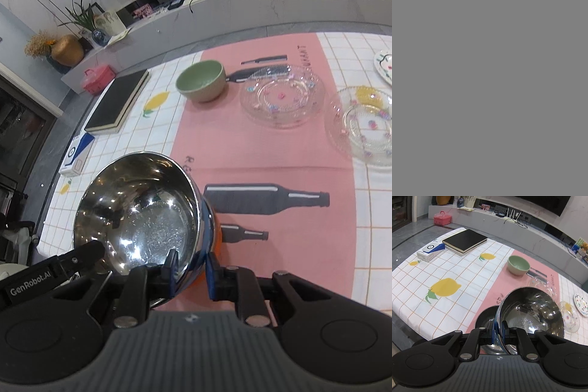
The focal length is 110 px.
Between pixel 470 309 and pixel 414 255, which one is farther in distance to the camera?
pixel 414 255

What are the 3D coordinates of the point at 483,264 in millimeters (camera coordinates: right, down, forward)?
(-29, -120, 450)

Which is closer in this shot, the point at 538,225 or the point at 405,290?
the point at 405,290

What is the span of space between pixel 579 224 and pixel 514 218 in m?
0.988

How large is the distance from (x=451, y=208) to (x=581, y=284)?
2472mm

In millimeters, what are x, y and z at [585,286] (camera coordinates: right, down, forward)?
(1427, -128, 1246)

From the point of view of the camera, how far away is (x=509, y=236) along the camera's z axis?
4.701ft

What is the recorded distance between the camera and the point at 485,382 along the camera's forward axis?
0.039 meters

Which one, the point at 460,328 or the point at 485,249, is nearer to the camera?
the point at 460,328

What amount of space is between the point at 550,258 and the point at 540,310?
151.9cm

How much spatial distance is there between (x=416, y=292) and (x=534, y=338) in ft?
1.169

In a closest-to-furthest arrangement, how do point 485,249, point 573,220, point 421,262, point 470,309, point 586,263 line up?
point 470,309
point 421,262
point 485,249
point 573,220
point 586,263

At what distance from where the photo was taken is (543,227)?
4.437ft

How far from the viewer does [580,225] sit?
0.993 metres

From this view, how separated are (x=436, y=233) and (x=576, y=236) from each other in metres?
2.050

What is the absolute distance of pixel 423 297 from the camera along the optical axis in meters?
0.305

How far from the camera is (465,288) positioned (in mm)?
361

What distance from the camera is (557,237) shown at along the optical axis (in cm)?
135.2

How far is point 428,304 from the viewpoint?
297 millimetres

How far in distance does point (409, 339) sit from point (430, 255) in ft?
1.771

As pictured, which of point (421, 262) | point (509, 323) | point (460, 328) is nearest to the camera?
point (509, 323)

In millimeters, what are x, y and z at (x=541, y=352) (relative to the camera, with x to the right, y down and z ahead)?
(38, 44, 70)

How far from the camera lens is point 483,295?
0.359m
